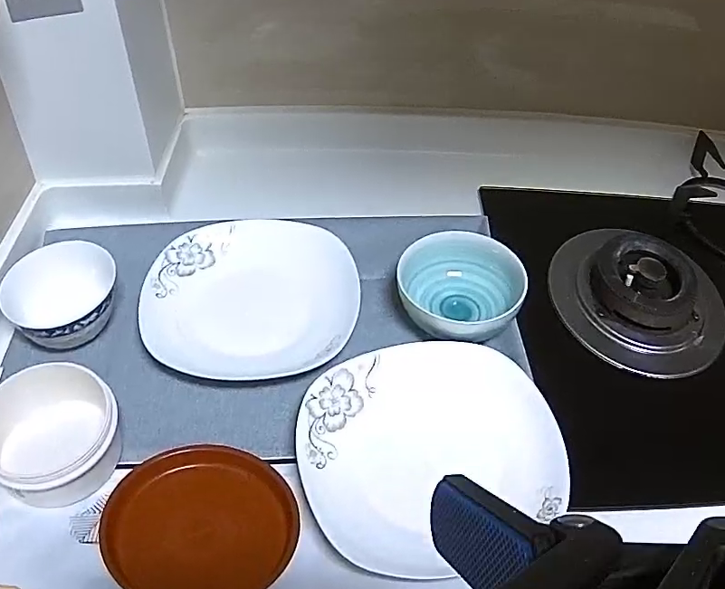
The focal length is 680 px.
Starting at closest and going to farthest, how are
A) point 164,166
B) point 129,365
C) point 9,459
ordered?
point 9,459
point 129,365
point 164,166

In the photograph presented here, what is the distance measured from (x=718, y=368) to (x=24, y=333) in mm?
694

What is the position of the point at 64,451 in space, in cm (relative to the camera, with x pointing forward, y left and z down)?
(52.4, 24.5, 13.1)

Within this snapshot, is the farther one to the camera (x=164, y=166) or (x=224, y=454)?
(x=164, y=166)

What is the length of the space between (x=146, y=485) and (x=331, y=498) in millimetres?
146

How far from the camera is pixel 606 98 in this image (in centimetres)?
84.0

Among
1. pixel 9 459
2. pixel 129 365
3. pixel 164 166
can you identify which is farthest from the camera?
pixel 164 166

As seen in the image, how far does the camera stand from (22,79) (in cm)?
64.8

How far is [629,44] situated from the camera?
0.79 metres

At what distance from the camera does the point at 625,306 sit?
658mm

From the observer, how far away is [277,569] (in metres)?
0.47

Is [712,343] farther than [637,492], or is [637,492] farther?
[712,343]

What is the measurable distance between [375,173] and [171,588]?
1.803 ft

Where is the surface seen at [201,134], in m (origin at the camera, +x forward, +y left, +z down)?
(0.856, 0.203, -0.209)

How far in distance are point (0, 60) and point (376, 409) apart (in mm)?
524

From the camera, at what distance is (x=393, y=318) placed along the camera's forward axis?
66.7cm

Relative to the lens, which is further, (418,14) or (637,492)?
(418,14)

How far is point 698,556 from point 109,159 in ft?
2.46

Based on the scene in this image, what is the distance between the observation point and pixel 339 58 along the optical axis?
80.7 cm

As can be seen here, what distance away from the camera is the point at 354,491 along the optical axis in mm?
521

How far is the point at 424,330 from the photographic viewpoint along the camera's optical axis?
65.8 centimetres

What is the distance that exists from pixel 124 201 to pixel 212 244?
135 millimetres

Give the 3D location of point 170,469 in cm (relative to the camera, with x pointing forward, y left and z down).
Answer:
(51.9, 15.0, 13.9)
